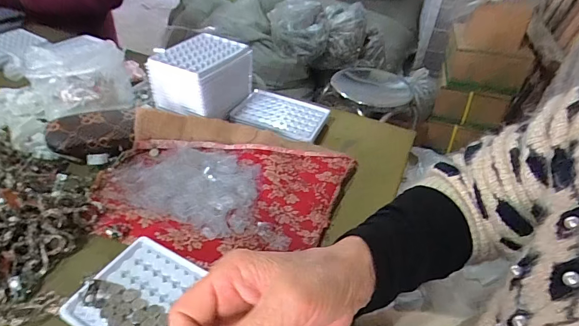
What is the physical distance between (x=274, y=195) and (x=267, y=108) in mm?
197

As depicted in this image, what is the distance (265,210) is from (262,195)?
2.1 cm

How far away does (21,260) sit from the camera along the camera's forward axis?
0.33 m

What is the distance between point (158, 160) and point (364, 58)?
136.0 centimetres

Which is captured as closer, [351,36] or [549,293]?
[549,293]

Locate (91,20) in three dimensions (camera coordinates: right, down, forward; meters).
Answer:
(-0.566, -0.409, 1.025)

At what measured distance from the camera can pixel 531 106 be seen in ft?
5.46

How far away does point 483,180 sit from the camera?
0.32m

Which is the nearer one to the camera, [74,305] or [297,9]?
[74,305]

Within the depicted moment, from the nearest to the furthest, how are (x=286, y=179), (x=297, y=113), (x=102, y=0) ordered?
(x=286, y=179) < (x=297, y=113) < (x=102, y=0)

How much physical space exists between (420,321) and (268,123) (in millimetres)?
324

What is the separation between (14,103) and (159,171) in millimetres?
274

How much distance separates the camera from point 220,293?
0.680 feet

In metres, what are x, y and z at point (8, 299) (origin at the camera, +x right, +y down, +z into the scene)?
(-0.236, 0.115, 0.298)

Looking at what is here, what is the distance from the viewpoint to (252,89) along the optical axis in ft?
1.96

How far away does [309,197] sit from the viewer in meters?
0.43

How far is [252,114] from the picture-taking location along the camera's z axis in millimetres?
550

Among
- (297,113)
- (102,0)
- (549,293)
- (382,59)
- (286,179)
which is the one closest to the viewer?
(549,293)

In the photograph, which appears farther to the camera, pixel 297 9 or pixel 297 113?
pixel 297 9

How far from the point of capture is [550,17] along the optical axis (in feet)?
6.05

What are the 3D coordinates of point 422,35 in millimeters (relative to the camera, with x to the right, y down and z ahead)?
(904, -863, 2505)

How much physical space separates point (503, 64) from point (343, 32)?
2.315 ft

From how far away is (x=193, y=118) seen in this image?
489mm
